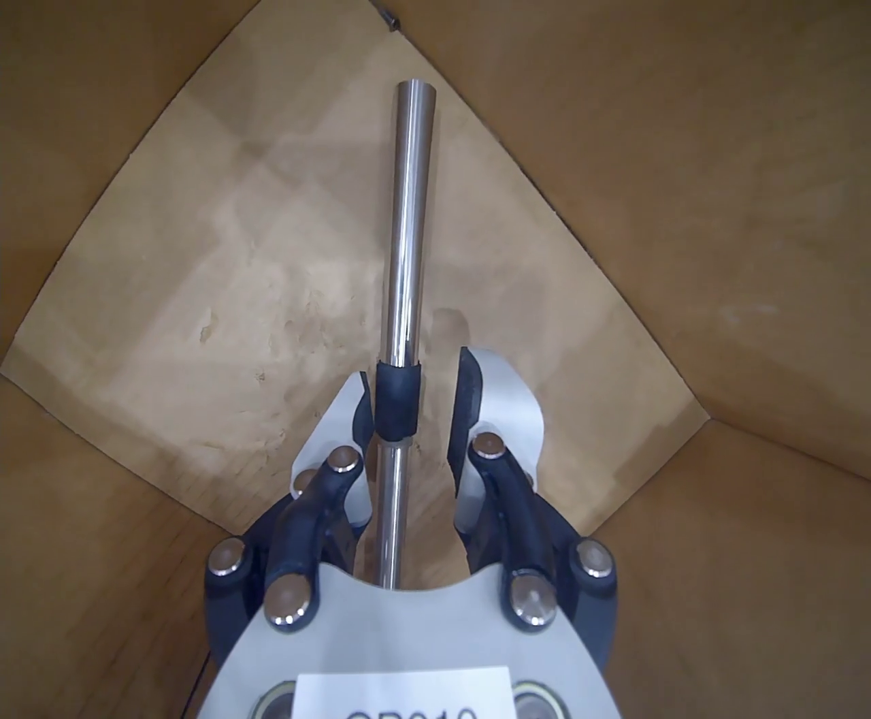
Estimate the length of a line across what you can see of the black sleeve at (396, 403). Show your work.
Physical size ≈ 3.4 cm
Endpoints: (394, 441), (399, 367)
Apparent size = sqrt((399 - 394)^2 + (441 - 367)^2) = 74 px
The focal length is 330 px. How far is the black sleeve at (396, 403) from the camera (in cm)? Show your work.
Depth = focal length * physical size / apparent size = 330 * 3.4 / 74 = 15.2 cm
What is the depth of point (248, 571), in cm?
7.0
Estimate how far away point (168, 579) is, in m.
0.14
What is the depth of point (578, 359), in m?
0.17
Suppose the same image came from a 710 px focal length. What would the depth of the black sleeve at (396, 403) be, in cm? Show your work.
Depth = focal length * physical size / apparent size = 710 * 3.4 / 74 = 32.6 cm
